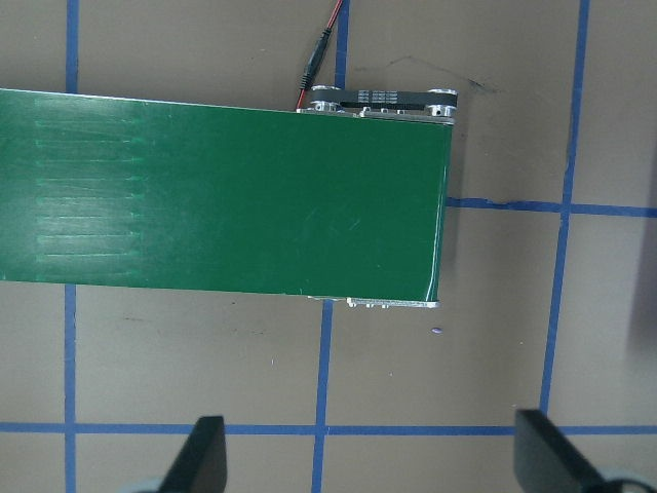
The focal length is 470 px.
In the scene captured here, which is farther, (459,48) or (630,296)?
(630,296)

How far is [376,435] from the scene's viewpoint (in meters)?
0.494

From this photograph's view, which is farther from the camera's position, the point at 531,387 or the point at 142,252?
the point at 531,387

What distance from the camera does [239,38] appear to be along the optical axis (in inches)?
17.06

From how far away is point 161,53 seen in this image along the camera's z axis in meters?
0.429

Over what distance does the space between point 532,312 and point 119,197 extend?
1.342 ft

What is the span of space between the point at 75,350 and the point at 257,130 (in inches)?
10.93

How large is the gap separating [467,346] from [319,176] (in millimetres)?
244

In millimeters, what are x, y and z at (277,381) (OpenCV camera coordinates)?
(-55, 136, 476)

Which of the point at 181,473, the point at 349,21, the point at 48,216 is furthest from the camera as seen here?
the point at 349,21

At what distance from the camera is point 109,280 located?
15.03 inches

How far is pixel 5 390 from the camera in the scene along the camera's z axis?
1.483 ft

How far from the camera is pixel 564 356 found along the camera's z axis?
0.504 metres

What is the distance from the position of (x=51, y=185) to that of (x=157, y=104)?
0.104 m

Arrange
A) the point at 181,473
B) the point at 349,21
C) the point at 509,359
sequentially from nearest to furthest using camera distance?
the point at 181,473 < the point at 349,21 < the point at 509,359

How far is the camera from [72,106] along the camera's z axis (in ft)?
1.196

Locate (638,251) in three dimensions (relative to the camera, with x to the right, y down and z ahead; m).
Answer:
(0.321, 0.005, 0.497)

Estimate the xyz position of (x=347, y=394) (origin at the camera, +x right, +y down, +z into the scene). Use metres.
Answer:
(0.015, 0.152, 0.485)

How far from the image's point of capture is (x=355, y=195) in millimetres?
392

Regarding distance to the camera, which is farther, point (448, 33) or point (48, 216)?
point (448, 33)

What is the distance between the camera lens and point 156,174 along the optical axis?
1.236 ft

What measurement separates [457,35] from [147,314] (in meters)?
0.399

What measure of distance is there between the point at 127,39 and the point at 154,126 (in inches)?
4.49
